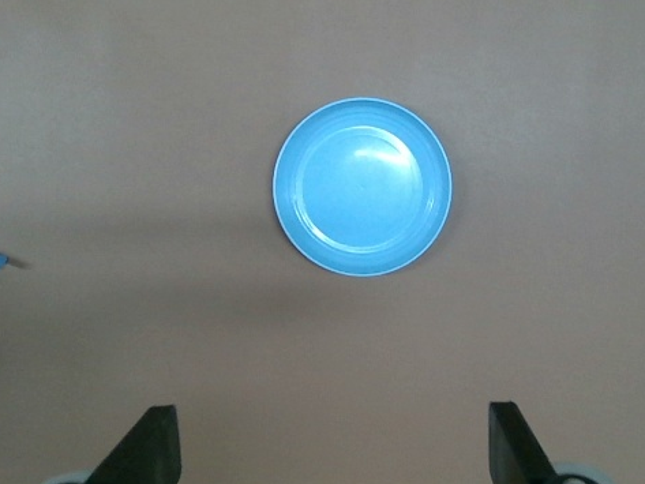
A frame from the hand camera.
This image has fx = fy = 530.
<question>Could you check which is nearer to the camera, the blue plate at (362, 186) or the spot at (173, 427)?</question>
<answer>The spot at (173, 427).</answer>
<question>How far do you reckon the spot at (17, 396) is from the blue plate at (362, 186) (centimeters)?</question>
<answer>About 48.7 centimeters.</answer>
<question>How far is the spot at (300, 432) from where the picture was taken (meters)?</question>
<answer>About 0.653 meters.</answer>
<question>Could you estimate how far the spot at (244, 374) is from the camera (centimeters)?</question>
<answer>About 64.7 centimeters.</answer>
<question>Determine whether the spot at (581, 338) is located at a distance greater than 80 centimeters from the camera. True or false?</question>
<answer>False.</answer>
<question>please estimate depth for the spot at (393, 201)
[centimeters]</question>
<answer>About 59.6 centimeters.</answer>
